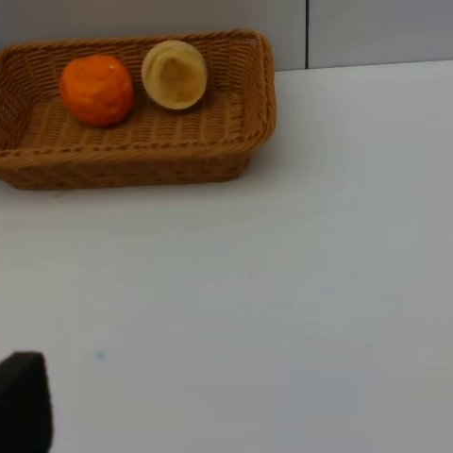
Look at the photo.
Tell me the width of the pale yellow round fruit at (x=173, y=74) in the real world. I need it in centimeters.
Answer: 6.5cm.
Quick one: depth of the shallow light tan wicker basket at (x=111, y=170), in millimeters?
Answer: 524mm.
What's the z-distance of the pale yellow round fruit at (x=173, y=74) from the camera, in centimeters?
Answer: 57.1cm.
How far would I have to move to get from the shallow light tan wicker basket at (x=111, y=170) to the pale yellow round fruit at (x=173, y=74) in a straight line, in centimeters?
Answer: 12.2cm.
